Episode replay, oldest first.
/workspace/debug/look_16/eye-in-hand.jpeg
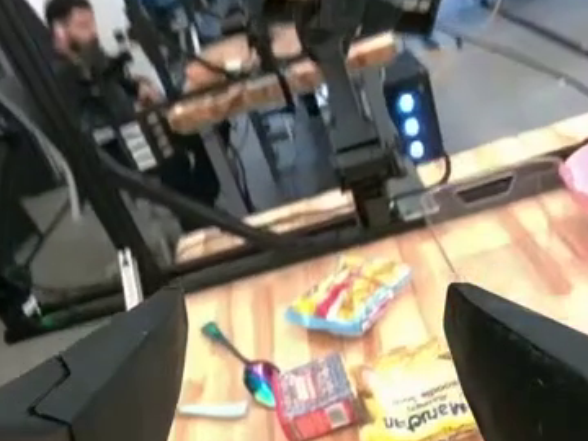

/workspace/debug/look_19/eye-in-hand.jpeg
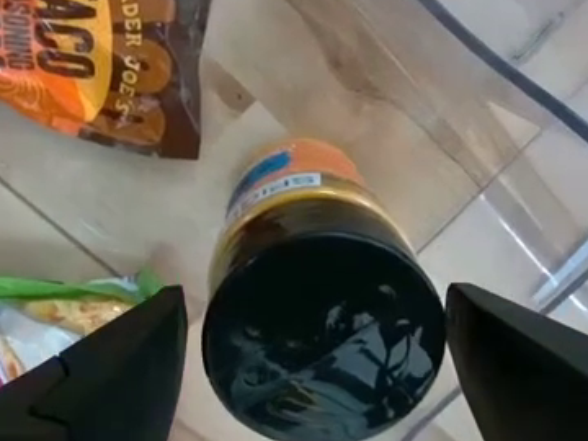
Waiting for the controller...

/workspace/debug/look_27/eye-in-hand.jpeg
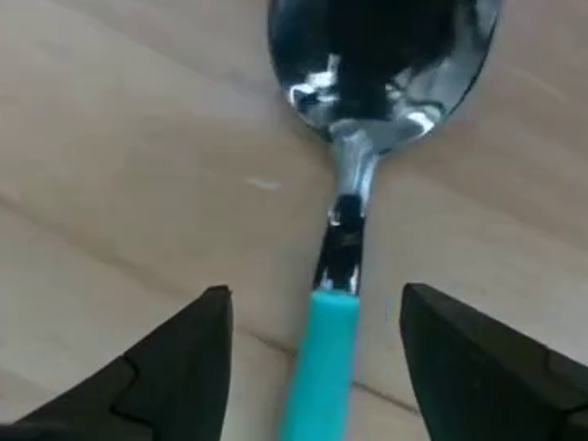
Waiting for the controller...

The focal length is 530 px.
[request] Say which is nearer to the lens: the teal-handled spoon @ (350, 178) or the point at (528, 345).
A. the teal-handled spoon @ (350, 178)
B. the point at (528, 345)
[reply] B
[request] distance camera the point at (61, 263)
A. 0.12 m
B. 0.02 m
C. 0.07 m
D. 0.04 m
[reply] A
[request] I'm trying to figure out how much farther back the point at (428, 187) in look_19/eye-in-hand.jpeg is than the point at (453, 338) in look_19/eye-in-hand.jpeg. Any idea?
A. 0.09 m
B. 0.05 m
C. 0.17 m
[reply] A
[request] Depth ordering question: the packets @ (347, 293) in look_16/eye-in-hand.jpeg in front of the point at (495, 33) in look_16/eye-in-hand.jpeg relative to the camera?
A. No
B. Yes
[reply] B
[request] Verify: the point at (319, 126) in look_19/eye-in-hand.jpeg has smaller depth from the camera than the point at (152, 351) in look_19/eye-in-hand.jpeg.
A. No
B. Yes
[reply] A
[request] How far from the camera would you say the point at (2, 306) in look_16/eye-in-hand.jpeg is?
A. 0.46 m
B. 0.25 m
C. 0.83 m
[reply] C
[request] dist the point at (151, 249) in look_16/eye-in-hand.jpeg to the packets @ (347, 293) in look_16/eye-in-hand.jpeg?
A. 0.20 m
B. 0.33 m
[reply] B
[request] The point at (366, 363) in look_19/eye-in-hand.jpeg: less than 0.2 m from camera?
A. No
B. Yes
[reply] B
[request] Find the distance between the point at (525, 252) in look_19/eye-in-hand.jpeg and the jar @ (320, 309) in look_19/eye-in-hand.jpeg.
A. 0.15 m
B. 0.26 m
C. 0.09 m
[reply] A
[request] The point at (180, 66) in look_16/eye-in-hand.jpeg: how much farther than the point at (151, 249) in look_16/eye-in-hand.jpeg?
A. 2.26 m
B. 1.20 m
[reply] B
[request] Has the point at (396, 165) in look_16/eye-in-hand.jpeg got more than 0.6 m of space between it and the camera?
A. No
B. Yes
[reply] B
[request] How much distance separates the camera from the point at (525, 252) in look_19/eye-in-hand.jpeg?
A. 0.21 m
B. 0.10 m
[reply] A
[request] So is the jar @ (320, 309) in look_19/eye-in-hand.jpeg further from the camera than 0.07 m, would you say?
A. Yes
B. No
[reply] A
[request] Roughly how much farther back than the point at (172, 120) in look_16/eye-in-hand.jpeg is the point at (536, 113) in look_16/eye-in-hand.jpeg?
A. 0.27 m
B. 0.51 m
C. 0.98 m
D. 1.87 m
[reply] C
